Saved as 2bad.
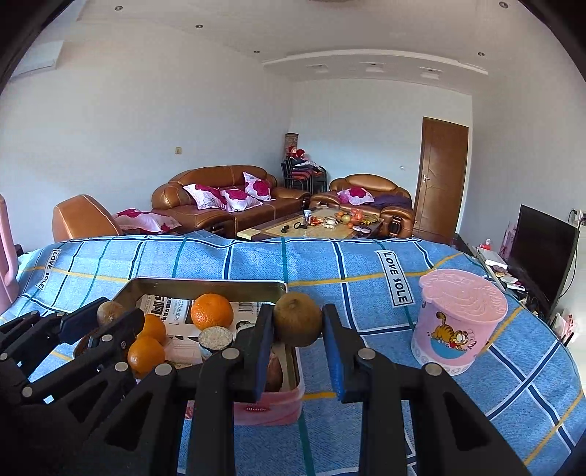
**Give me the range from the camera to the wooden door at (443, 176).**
About 3.23 metres.

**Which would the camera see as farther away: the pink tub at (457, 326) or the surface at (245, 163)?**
The surface at (245, 163).

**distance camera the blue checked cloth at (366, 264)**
About 0.31 metres.

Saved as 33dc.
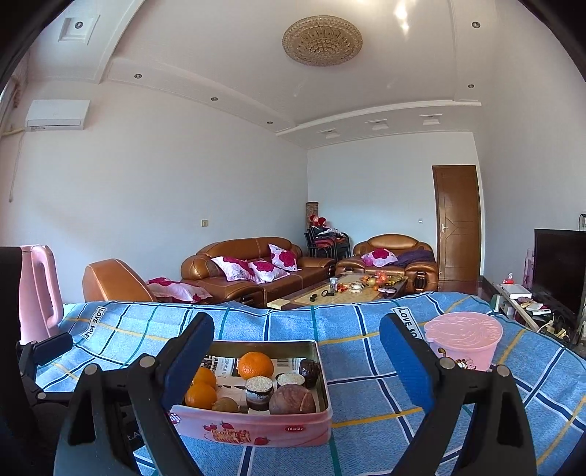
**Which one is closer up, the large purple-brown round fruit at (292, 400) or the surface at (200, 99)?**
The large purple-brown round fruit at (292, 400).

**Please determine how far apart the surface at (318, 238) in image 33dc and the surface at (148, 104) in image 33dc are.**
About 3.47 metres.

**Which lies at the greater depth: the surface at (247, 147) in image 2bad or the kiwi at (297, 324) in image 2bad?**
The surface at (247, 147) in image 2bad.

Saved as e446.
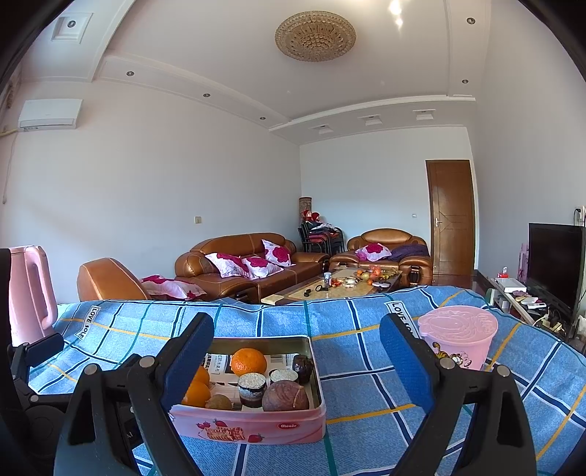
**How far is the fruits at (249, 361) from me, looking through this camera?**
About 0.26 metres.

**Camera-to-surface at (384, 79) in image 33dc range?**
About 2.12 metres.

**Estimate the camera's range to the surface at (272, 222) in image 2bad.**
About 1.80 metres.

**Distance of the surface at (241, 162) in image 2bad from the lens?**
About 3.26 metres.

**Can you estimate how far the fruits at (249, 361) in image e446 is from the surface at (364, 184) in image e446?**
About 4.31 metres.

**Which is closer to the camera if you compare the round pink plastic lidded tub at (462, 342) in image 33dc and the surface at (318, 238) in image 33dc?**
The round pink plastic lidded tub at (462, 342) in image 33dc.

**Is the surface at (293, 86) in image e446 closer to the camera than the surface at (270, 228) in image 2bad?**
No.

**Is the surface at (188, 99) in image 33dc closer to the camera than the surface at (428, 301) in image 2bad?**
No.

